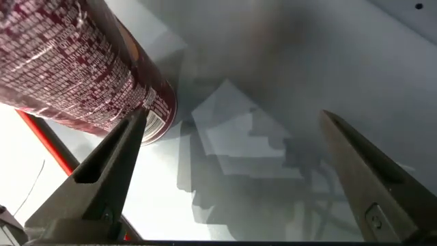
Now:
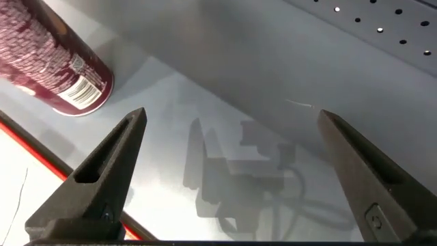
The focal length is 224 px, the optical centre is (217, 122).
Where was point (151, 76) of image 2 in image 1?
[219, 100]
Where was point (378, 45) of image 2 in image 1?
out of view
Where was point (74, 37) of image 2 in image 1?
[149, 67]
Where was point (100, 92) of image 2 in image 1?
[164, 122]
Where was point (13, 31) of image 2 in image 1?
[90, 82]
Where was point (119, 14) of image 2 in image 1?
[186, 15]
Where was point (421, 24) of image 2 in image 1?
out of view
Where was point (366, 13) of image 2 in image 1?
out of view
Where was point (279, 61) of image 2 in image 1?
[382, 105]
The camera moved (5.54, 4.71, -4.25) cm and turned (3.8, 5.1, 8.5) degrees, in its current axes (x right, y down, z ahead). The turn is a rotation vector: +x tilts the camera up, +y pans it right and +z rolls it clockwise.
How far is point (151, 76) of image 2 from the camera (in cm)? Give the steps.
Match in image 1: (219, 100)
Lens distortion: small
With the camera's turn undone = (219, 100) rotated by (-3.8, -5.1, -8.5) degrees = (197, 116)
Shift in x = 197 − 151 = 46 px
Pixels from centre = 197 − 217 = -20 px
Depth = (focal length × move right − pixels from centre × move ahead) ÷ shift = (224 × 5.54 − (-20) × (-4.25)) ÷ 46 = (1240.96 − 85) ÷ 46 = 1155.96 ÷ 46 = 25.1 cm
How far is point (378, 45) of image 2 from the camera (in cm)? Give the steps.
Match in image 1: out of view, so can't triangulate
Depth by eye ≈ 24.4 cm
